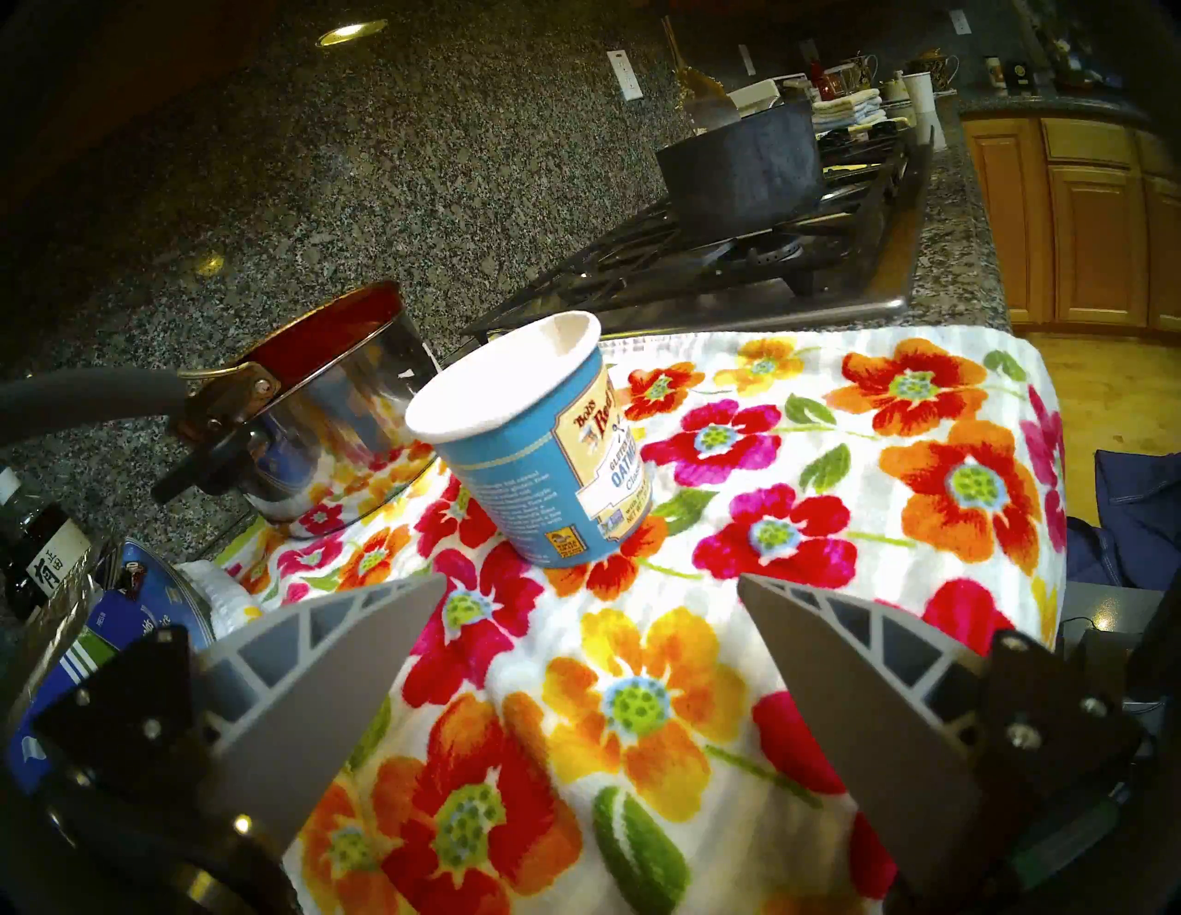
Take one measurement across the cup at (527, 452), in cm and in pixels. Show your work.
Physical size: about 11.2 cm
Opposite edges: (492, 341), (564, 566)
Size in the image = sqrt((564 - 492)^2 + (566 - 341)^2) = 236 px
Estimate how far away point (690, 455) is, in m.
0.217
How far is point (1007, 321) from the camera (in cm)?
21.5
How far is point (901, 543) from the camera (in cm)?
13.4
